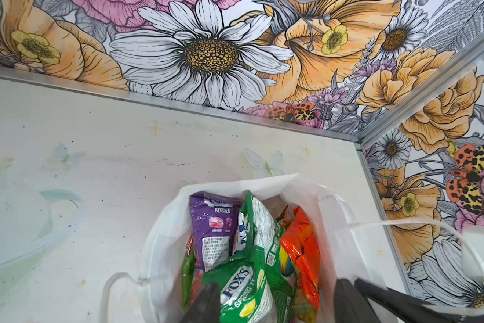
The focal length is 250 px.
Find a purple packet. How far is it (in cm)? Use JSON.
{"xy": [213, 209], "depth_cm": 25.9}
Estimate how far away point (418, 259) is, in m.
0.682
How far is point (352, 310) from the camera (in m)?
0.077
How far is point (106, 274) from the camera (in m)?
0.356
